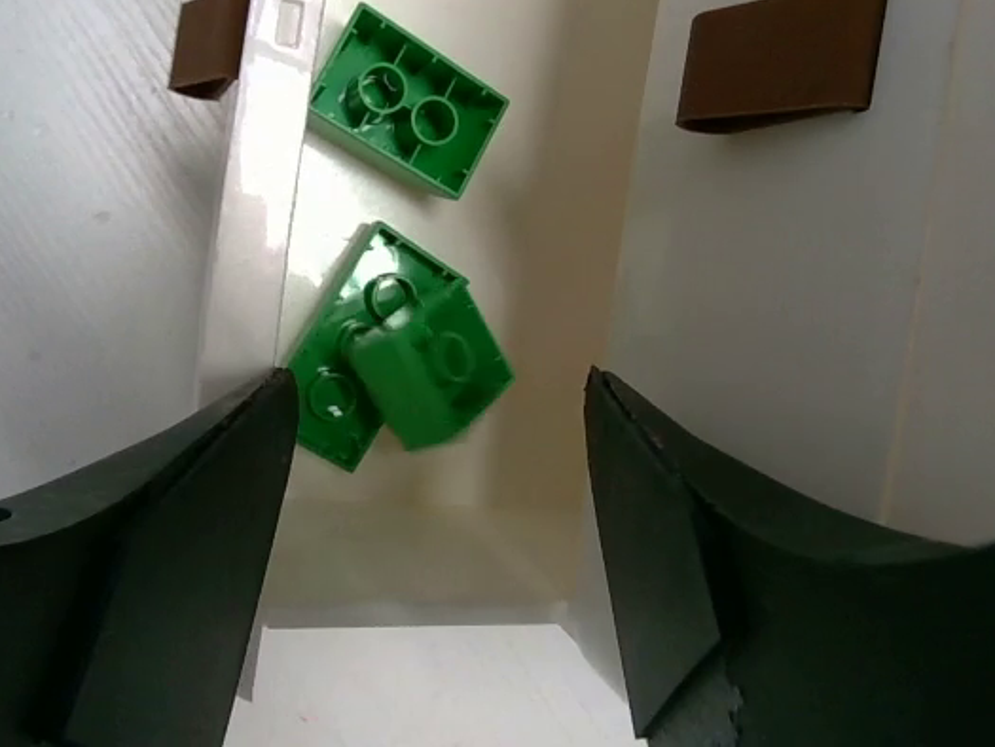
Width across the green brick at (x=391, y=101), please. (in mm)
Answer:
48 millimetres
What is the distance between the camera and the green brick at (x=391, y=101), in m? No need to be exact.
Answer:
0.20 metres
